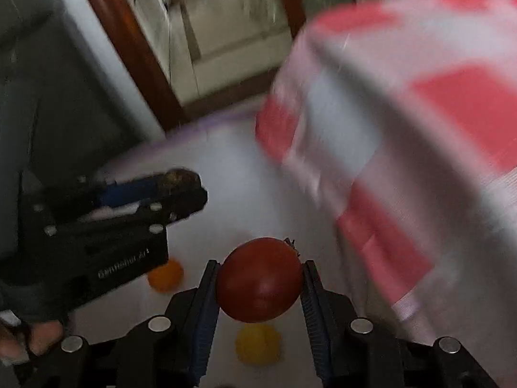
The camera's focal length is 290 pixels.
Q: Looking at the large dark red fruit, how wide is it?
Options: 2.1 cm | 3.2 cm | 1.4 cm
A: 3.2 cm
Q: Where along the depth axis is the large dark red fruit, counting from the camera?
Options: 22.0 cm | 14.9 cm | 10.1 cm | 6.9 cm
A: 10.1 cm
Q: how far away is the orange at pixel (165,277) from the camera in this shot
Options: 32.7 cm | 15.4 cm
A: 32.7 cm
